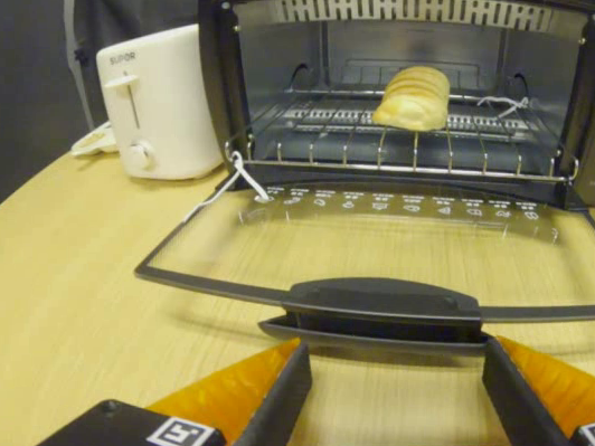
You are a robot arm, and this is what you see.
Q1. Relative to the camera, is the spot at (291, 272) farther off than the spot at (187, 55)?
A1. No.

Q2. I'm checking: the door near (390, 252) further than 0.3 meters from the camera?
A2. No.

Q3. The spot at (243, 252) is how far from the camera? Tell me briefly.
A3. Depth: 0.244 meters.

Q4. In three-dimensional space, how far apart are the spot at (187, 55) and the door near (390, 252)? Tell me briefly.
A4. They're about 0.233 meters apart.

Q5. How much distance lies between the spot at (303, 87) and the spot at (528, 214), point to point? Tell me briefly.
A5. Close to 0.251 meters.

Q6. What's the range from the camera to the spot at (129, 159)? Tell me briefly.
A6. I'd say 0.323 meters.

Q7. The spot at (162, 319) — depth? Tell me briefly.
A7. Its depth is about 0.204 meters.

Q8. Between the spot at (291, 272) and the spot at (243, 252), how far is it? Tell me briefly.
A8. Somewhere around 0.042 meters.

